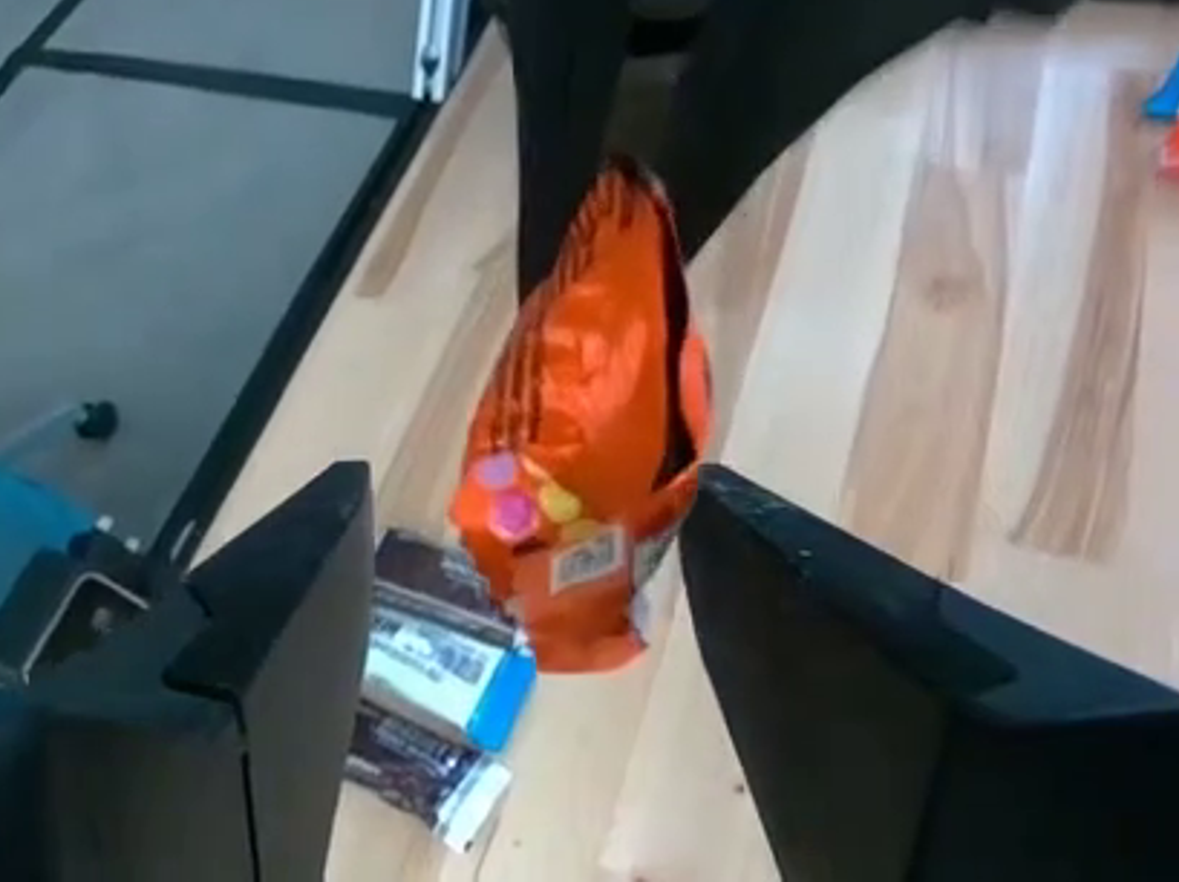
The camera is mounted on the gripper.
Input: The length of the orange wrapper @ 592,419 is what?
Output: It's 5.5 cm long.
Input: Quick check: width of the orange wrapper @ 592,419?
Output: Approximately 2.5 cm.
